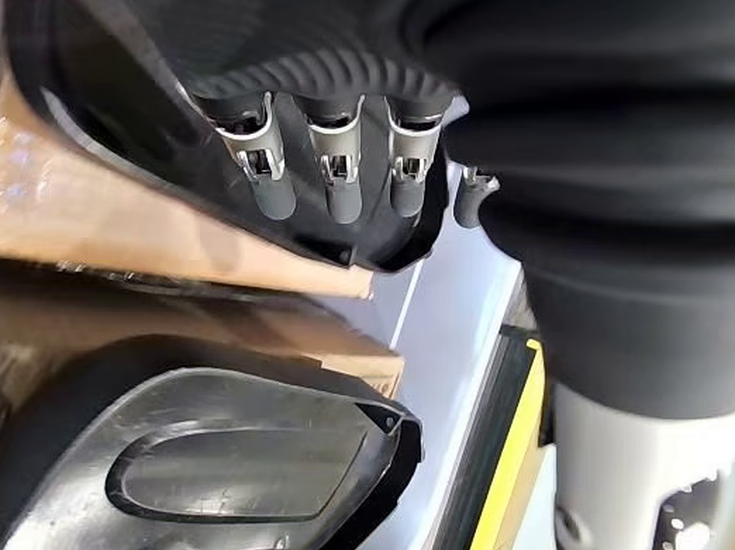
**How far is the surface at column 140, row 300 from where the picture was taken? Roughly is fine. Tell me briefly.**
27 cm or so.

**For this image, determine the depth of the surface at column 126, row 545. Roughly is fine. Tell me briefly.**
Around 21 cm.

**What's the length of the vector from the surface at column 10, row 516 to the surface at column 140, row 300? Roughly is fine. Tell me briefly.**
Best guess: 14 cm.

